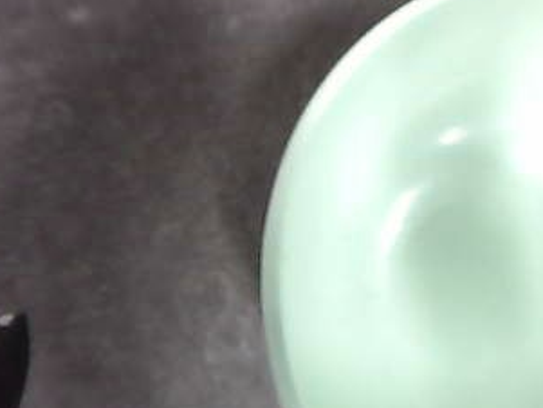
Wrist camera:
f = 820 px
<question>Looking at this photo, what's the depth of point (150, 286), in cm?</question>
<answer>It's about 20.4 centimeters away.</answer>
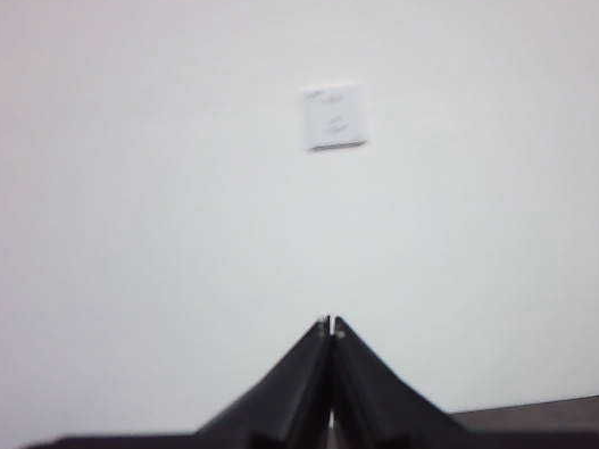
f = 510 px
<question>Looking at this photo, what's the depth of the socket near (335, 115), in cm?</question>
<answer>It's about 84.3 centimeters away.</answer>
